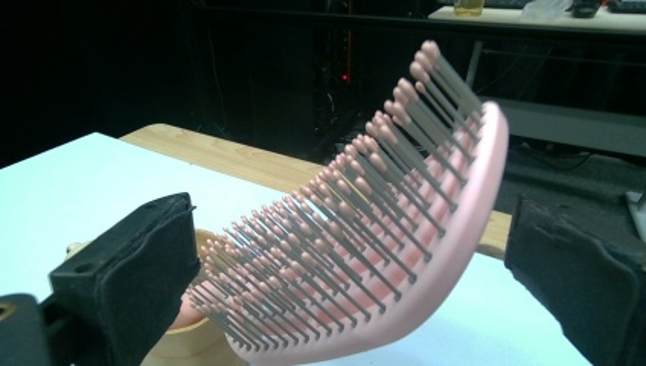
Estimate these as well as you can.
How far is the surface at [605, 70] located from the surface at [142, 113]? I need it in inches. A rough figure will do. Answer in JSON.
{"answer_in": 68}
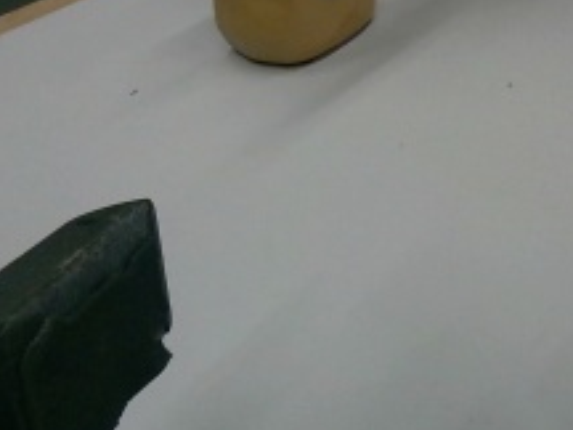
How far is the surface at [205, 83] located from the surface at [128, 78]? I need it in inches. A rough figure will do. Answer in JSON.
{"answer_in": 2}
